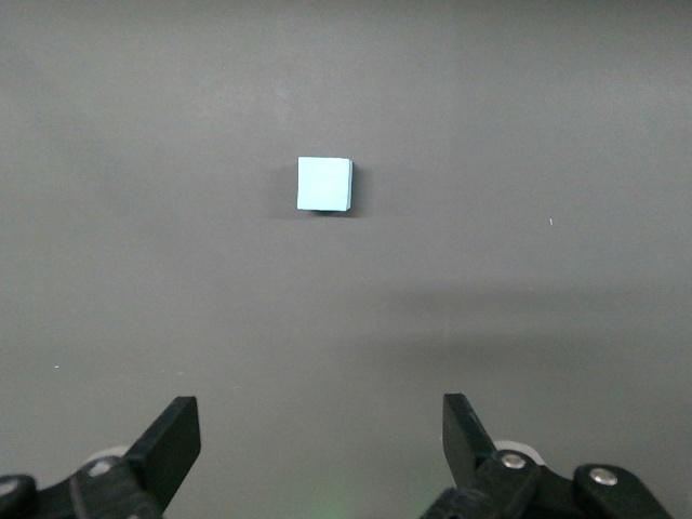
Moving straight along its axis, the tool tip reaches the level of the blue block after 32.7 centimeters.
The up/down offset of the blue block from the tool axis, in the gripper's frame, is 13.3 centimeters up.
The lateral move that lines the hand up with the blue block is 2.1 centimeters to the left.
